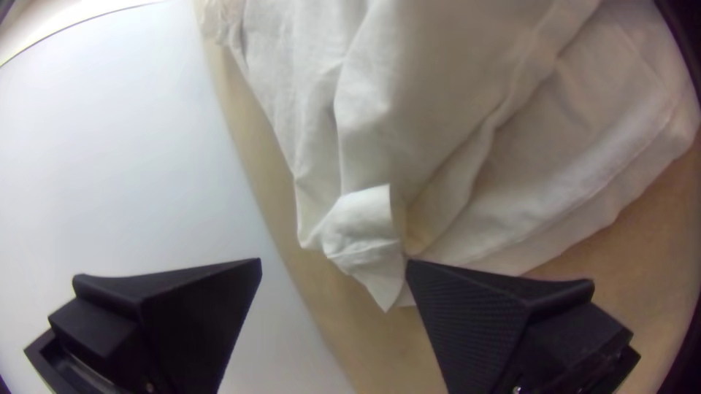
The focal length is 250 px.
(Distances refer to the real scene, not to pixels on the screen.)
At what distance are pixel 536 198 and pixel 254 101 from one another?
0.338 metres

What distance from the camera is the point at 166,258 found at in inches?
16.14

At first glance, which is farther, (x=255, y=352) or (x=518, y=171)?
(x=255, y=352)

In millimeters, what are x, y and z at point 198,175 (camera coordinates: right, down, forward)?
(-299, -59, 506)

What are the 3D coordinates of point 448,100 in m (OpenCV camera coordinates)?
(0.054, -0.048, 0.103)

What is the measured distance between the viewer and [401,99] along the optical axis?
10.4 centimetres

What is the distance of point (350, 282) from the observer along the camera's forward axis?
0.265m

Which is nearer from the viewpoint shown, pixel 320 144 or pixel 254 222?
pixel 320 144

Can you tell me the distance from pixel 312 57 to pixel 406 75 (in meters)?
0.097

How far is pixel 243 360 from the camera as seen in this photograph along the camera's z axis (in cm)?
40.3

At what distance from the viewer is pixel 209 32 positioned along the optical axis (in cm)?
34.0

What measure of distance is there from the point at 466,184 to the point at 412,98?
2.46 inches

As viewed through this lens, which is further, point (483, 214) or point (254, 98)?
point (254, 98)

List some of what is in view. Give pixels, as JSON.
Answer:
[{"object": "shirt", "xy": [365, 241]}]

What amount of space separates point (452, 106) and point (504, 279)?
0.083 m

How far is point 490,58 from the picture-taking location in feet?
0.272

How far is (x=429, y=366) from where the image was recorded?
0.661 feet

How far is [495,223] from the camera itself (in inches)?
4.95
